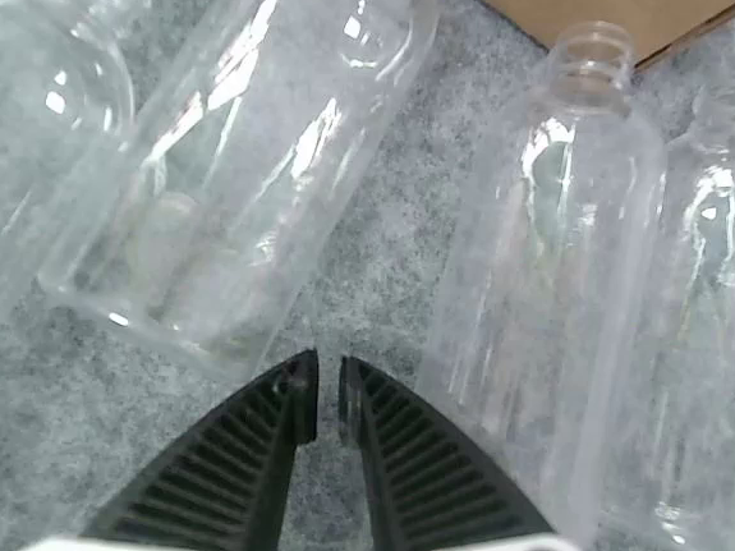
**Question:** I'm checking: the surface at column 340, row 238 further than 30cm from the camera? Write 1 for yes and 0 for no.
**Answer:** 0

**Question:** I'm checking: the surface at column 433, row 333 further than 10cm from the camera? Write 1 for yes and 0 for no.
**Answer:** 1

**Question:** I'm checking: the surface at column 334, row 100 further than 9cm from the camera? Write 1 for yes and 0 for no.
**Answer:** 1

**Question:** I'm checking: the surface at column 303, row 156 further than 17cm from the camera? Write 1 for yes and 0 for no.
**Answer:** 0

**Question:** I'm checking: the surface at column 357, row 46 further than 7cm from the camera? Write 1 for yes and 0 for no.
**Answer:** 1

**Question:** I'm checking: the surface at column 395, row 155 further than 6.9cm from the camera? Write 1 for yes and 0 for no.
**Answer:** 1

